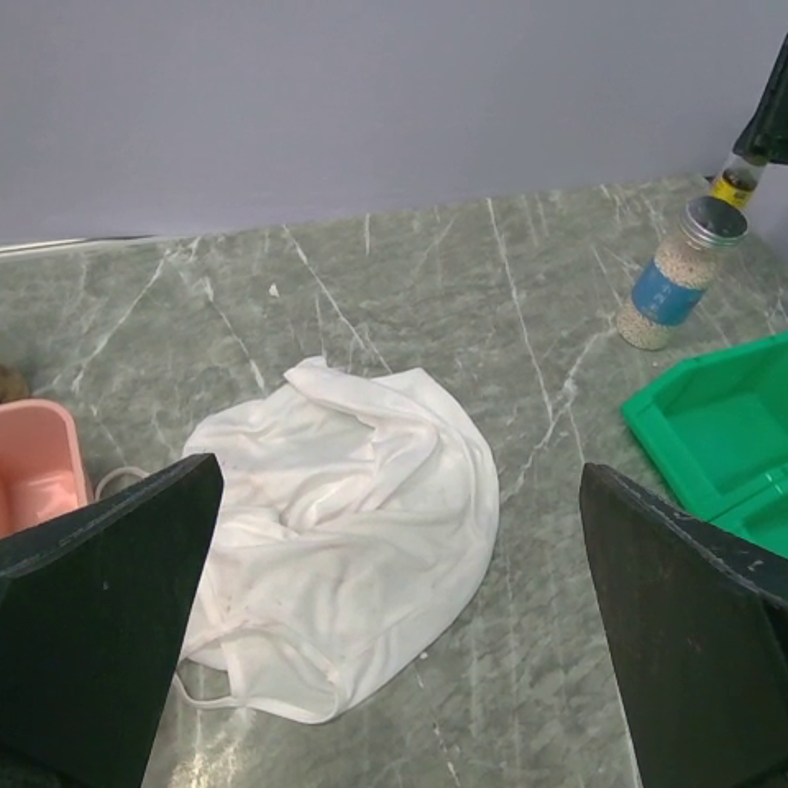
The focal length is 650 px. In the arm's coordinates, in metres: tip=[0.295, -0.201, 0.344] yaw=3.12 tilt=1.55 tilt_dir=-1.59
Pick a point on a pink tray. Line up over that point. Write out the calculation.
Pink tray: pixel (20, 444)
Spot straight below the gripper: (321, 741)
Gap right in the image ≈ -0.225 m
Gap up in the image ≈ 0.160 m
Image right, in the arm's axes = (cos(yaw), sin(yaw)) = (cos(3.12), sin(3.12)) = (-1.000, 0.022)
Image up, in the arm's axes = (-sin(yaw), cos(yaw)) = (-0.022, -1.000)
Move = gap right × image right + gap up × image up = -0.225 × (-1.000, 0.022) + 0.160 × (-0.022, -1.000) = (0.221, -0.165) m
New position = tip + move = (0.295, -0.201) + (0.221, -0.165) = (0.516, -0.366) m
Distance to move = √(0.221² + (-0.165)²) = 0.276 m
Lined up already (within 0.02 m)? 0.276 ≥ 0.02, so no
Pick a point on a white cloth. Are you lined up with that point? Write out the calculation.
White cloth: pixel (358, 516)
Spot straight below the gripper: (321, 741)
Gap right in the image ≈ 0.009 m
Gap up in the image ≈ 0.143 m
Image right, in the arm's axes = (cos(yaw), sin(yaw)) = (cos(3.12), sin(3.12)) = (-1.000, 0.022)
Image up, in the arm's axes = (-sin(yaw), cos(yaw)) = (-0.022, -1.000)
Move = gap right × image right + gap up × image up = 0.009 × (-1.000, 0.022) + 0.143 × (-0.022, -1.000) = (-0.012, -0.143) m
New position = tip + move = (0.295, -0.201) + (-0.012, -0.143) = (0.283, -0.344) m
Distance to move = √((-0.012)² + (-0.143)²) = 0.144 m
Lined up (within 0.02 m)? 0.144 ≥ 0.02, so no
